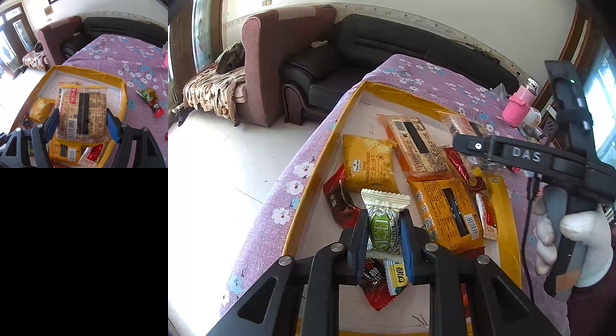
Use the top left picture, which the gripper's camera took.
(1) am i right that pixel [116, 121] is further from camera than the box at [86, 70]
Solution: No
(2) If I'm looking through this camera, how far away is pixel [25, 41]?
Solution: 204.9 centimeters
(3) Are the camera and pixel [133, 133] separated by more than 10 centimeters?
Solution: No
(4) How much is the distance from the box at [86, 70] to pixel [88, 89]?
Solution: 10.6 centimeters
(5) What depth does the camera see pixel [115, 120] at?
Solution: 8.4 centimeters
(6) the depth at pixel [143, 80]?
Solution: 21.1 centimeters
